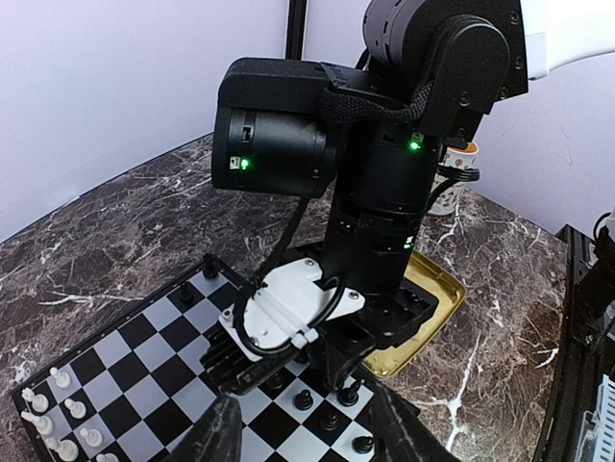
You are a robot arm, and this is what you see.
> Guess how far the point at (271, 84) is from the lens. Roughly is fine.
around 137 mm
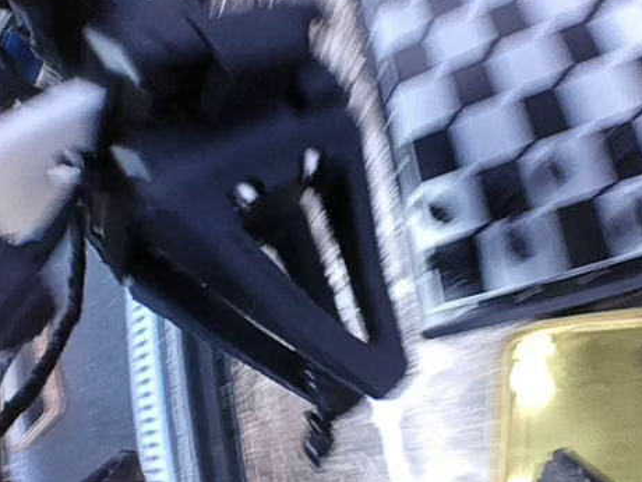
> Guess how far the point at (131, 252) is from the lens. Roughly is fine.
around 119 mm
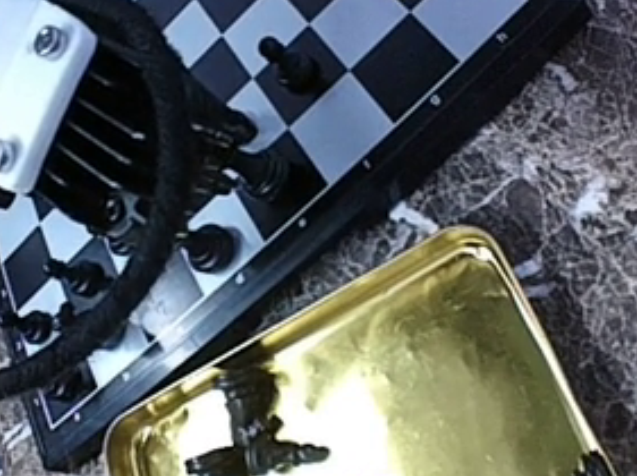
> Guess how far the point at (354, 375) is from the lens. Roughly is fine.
around 268 mm
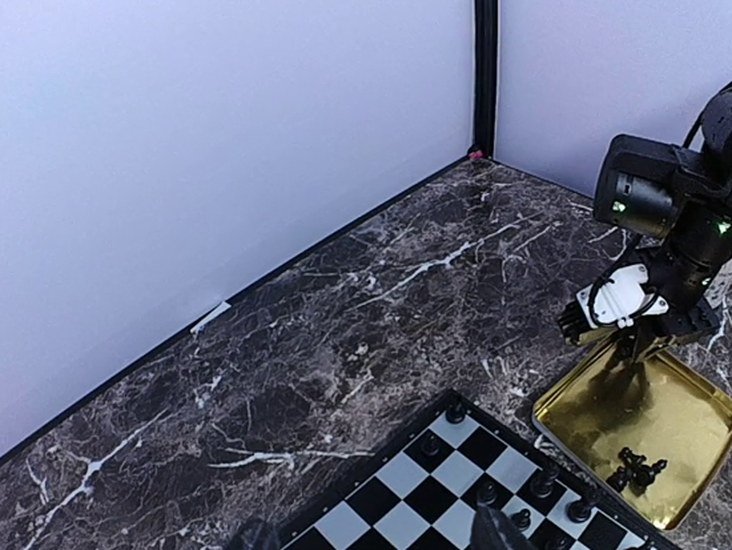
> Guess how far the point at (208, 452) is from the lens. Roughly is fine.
around 389 mm
